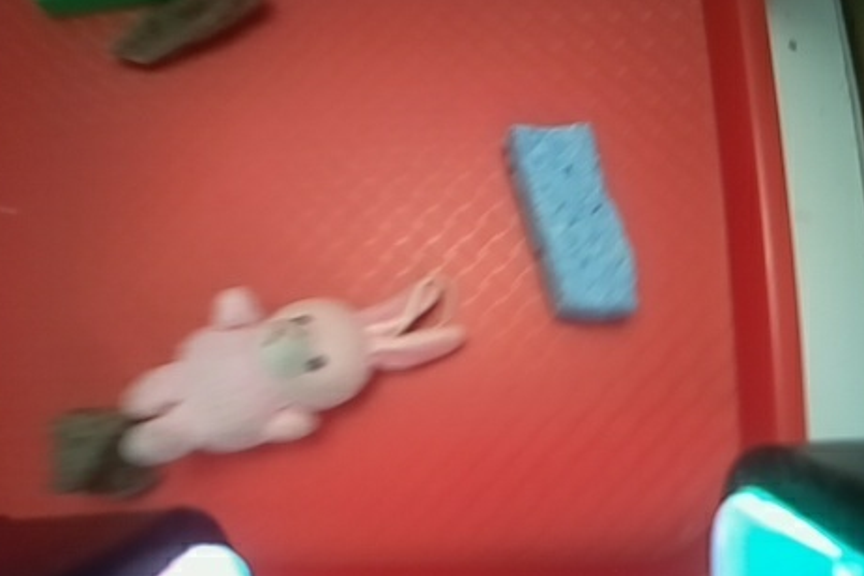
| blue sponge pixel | [571, 217] |
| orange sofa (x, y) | Not visible. |
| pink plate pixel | Not in the image. |
